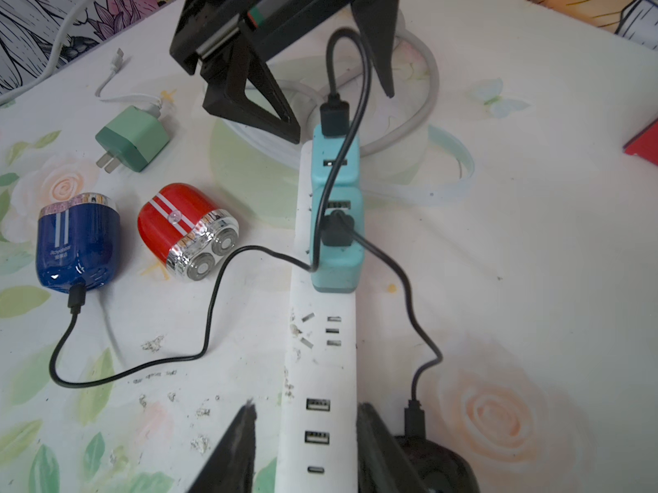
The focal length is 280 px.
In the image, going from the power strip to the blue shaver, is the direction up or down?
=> up
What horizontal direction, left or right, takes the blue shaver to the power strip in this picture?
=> right
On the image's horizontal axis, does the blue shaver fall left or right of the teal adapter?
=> left
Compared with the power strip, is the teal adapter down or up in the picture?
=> up
